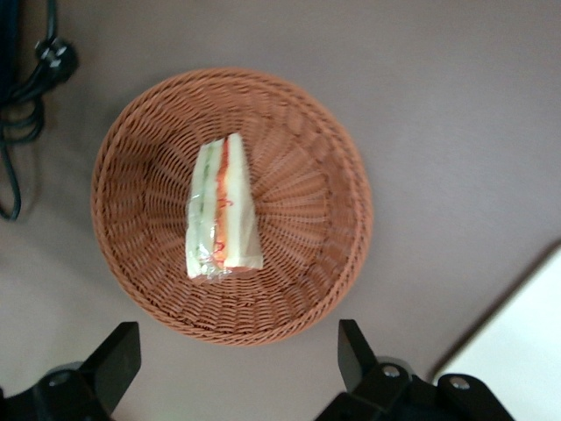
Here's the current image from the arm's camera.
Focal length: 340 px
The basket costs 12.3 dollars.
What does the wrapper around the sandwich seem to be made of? clear plastic
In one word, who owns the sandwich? unknown
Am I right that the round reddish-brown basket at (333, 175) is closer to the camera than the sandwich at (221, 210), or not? no
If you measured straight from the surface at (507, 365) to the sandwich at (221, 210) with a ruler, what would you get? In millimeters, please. Approximately 395 mm.
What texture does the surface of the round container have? woven wicker texture
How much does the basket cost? The basket costs 12.3 dollars.
